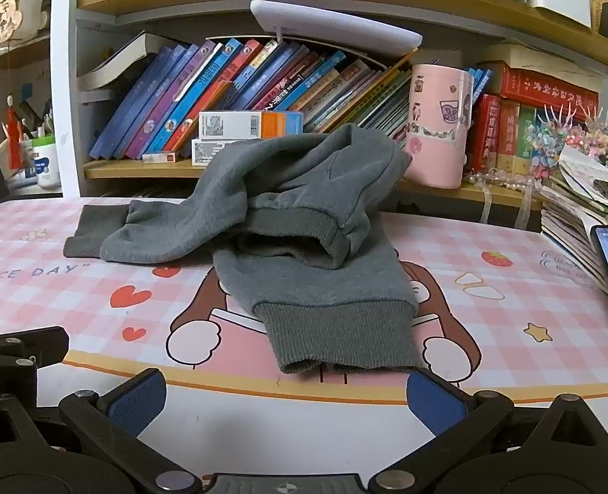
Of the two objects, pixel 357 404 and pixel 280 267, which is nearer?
pixel 357 404

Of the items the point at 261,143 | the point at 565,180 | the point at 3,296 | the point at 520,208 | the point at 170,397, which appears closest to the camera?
the point at 170,397

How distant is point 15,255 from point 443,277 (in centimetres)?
44.2

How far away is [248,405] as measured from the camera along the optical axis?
0.177 metres

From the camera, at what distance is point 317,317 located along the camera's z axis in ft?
0.727

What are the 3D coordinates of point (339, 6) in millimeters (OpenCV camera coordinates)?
(60, -379, 499)

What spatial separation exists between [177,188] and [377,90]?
34.0 centimetres

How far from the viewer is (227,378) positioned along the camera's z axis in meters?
0.194

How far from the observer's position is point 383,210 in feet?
1.710

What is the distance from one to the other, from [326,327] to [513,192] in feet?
1.472

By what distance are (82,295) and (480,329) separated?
1.013 feet

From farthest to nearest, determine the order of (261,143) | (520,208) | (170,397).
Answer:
(520,208)
(261,143)
(170,397)

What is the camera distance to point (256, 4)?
0.386 m

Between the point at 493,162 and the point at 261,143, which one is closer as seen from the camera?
the point at 261,143

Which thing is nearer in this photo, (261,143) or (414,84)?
(261,143)

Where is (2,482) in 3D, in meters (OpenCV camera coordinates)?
(-0.048, 0.036, 0.036)

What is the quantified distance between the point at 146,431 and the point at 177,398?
0.027m

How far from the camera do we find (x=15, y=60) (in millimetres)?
595

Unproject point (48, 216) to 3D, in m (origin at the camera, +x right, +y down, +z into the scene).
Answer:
(-0.354, -0.051, 0.437)

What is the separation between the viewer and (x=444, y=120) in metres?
0.437

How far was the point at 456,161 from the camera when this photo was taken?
0.462 m

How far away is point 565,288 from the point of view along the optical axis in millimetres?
319

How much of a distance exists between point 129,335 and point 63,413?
0.554 ft
